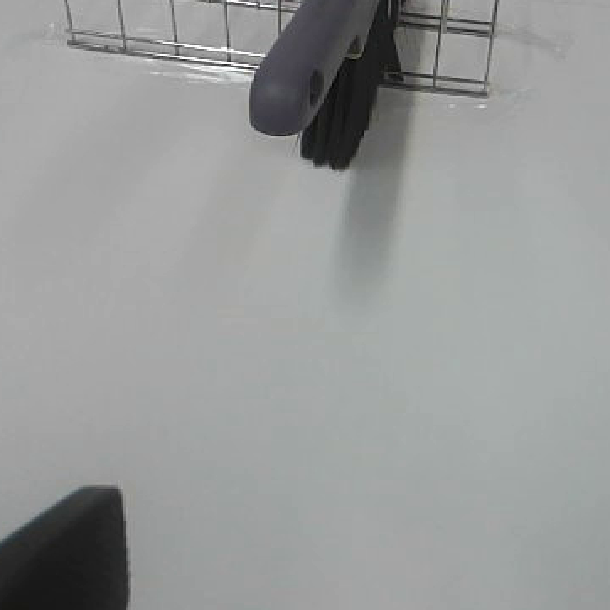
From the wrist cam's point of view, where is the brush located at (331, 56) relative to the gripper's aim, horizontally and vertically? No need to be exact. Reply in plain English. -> Move the gripper 0.03 metres to the left and 0.05 metres up.
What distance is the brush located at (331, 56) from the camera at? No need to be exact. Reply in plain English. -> Around 0.39 metres.
